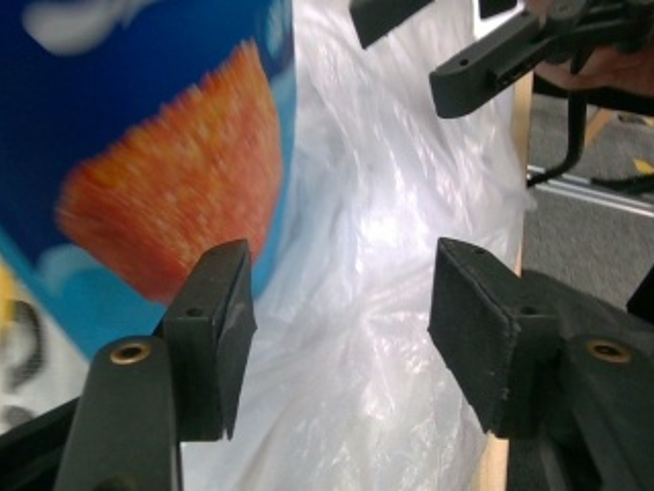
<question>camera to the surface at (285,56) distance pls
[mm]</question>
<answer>Approximately 143 mm.</answer>
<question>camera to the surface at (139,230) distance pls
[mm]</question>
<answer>Approximately 108 mm.</answer>
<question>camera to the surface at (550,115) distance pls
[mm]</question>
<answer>Approximately 1469 mm.</answer>
